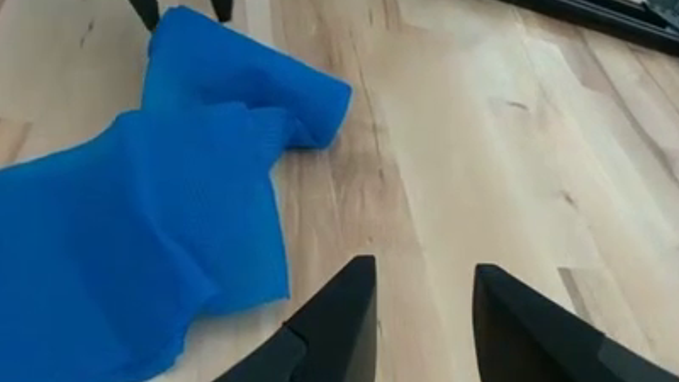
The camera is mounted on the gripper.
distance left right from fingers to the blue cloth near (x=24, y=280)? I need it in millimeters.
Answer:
Just about 139 millimeters left.
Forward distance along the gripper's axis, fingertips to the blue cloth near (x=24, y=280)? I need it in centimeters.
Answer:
Looks like 7.7 centimeters.
